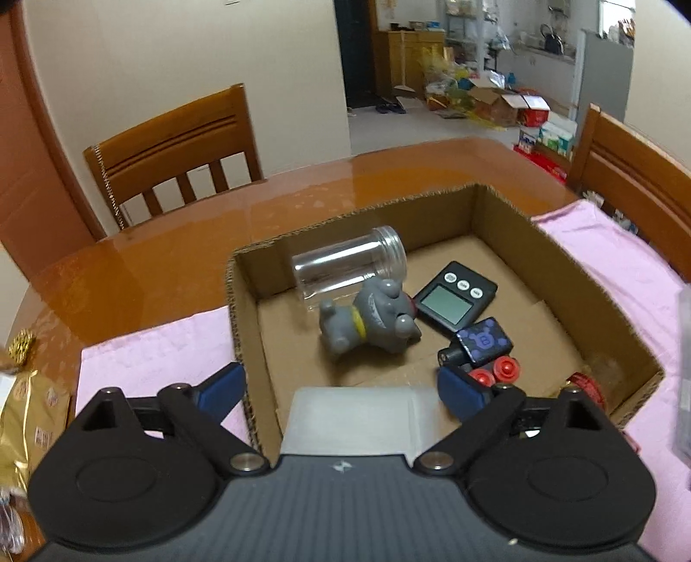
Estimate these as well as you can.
Depth of the point at (x=457, y=93) from the viewer? -> 271.3 centimeters.
Checking: how far is the point at (x=537, y=106) from my camera right now? -> 237.5 centimeters.
Is the distance from the camera to the point at (x=370, y=415) smaller than the distance from the camera to the point at (x=397, y=276)? -> Yes.
Work out whether the point at (x=198, y=74) or the point at (x=391, y=405) is the more distant one. -> The point at (x=198, y=74).
Are the camera and the point at (x=95, y=273) separated by more than 20 centimeters? -> Yes.
For the log: distance between the point at (x=391, y=405) and the point at (x=397, y=276)? -> 11.6 centimeters.
